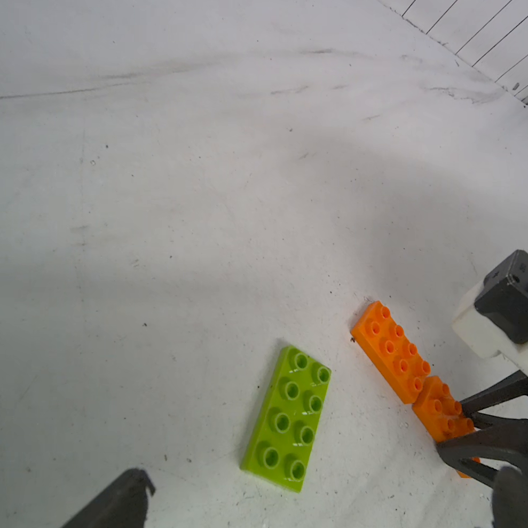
Prompt: How much does the orange brick near (392, 353) measure along its longest side? (in millimetres)
Response: I make the orange brick near (392, 353) about 65 millimetres.

Prompt: Which is the more distant of the orange brick near (392, 353) and the lime-green studded plastic brick near (278, 451)?
Response: The orange brick, I'd say.

